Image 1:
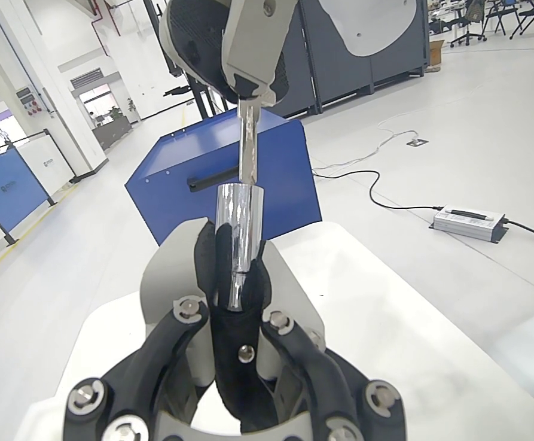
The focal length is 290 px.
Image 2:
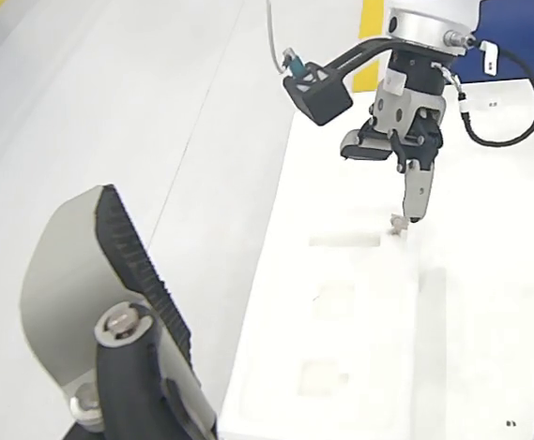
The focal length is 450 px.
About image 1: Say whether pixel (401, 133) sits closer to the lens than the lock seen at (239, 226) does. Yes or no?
No
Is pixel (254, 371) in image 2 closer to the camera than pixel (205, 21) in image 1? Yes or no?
No
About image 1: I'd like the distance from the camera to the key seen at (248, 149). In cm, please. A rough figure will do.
12
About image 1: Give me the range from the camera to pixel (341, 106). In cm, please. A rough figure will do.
428
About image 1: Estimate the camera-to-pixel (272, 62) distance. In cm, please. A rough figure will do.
11
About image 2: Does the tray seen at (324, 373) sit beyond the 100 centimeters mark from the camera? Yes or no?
No
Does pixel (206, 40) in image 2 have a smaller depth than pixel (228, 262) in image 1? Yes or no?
No
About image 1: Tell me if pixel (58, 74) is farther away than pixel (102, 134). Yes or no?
No
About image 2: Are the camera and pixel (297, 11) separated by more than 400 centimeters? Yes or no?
No
